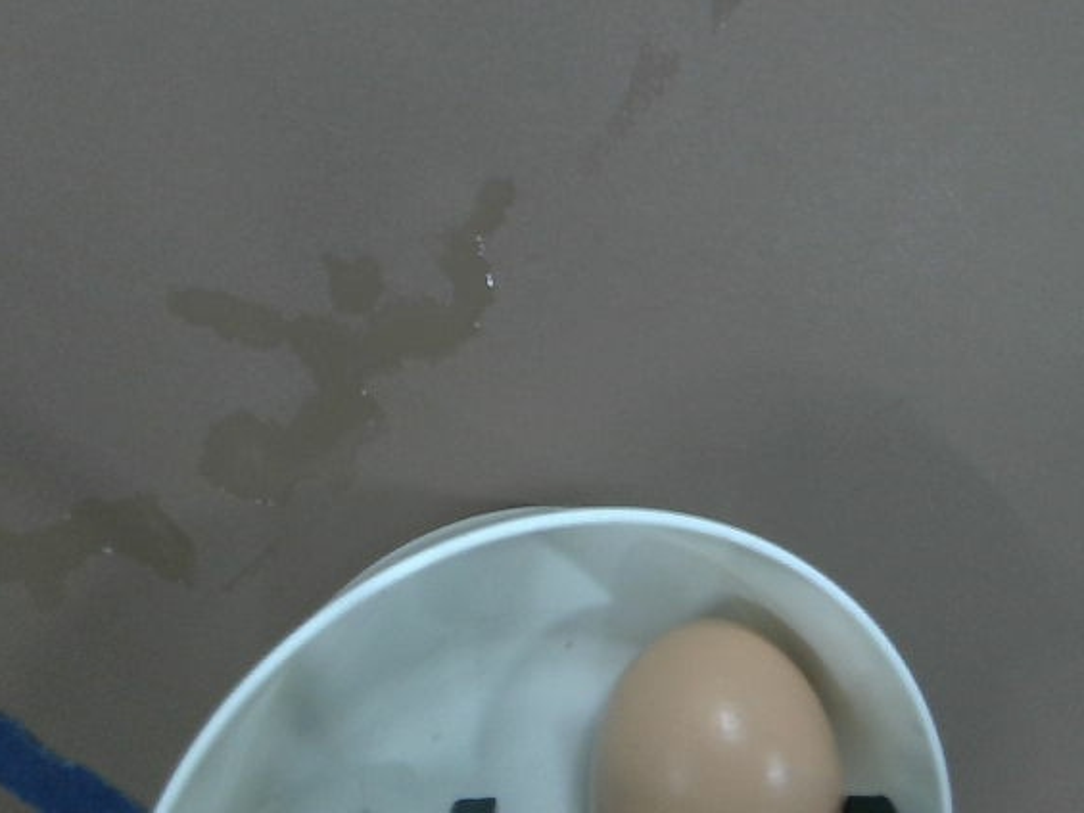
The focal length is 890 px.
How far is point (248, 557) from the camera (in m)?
0.15
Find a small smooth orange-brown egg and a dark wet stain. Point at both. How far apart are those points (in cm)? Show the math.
Small smooth orange-brown egg: pixel (716, 727), depth ≈ 14.1 cm
Dark wet stain: pixel (375, 328), depth ≈ 15.5 cm
Offset across the image ≈ 8.6 cm
Depth offset = 15.5 − 14.1 = 1.4 cm
Distance = √(offset across the image² + depth offset²) = √(8.6² + 1.4²) = 8.7 cm
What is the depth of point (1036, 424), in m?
0.20
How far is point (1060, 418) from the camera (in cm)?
19.6
